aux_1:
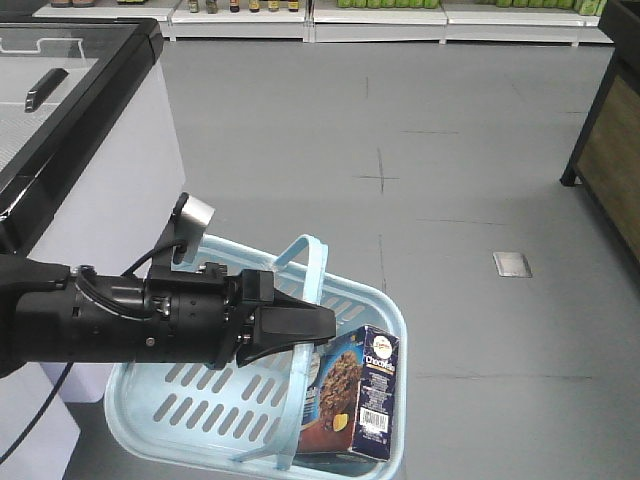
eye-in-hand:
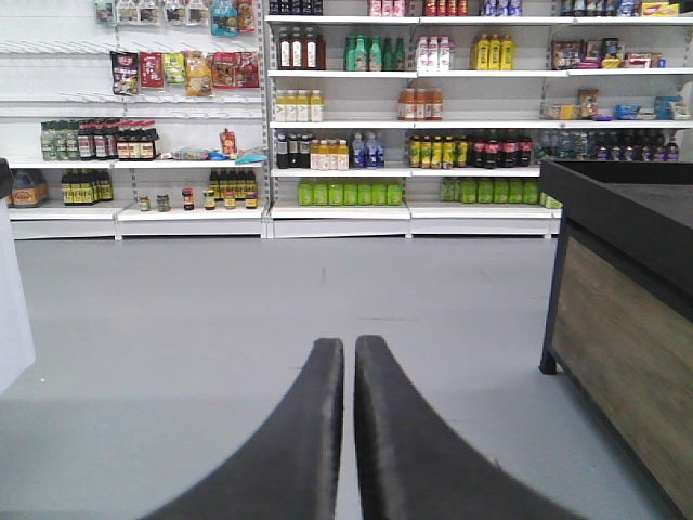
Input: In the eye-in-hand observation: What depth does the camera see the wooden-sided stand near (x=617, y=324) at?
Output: 141 cm
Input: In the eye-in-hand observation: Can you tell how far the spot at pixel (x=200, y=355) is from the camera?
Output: 203 cm
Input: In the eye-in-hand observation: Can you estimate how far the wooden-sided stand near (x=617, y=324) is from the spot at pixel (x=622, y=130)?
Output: 250 cm
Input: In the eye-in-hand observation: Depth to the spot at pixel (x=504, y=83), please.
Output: 349 cm
